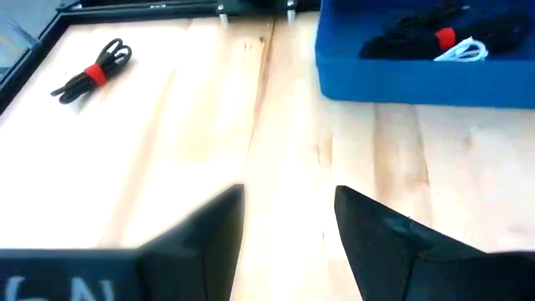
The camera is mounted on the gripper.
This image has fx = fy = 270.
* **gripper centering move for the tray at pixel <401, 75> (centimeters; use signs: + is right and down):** 12, -4
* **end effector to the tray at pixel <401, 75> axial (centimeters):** 18
